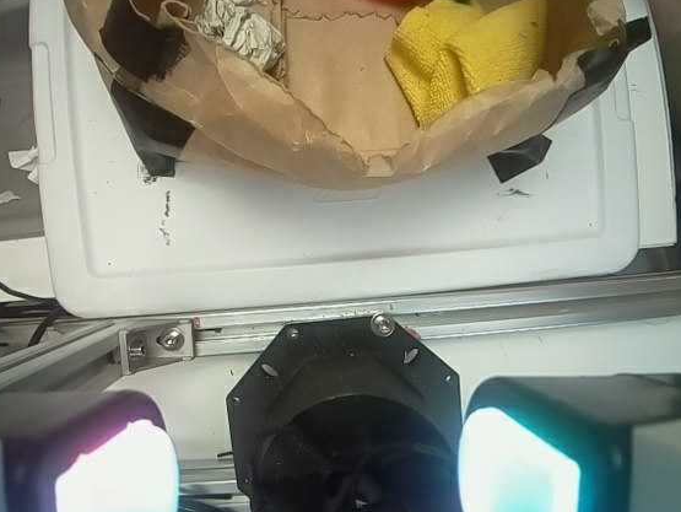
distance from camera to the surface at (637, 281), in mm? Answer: 352 mm
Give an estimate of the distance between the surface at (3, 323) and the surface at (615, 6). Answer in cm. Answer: 54.0 cm
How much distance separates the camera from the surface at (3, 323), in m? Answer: 0.365 m
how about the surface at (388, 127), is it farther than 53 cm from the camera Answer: Nope
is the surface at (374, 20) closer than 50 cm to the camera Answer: Yep
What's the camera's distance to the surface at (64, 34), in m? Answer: 0.319 m
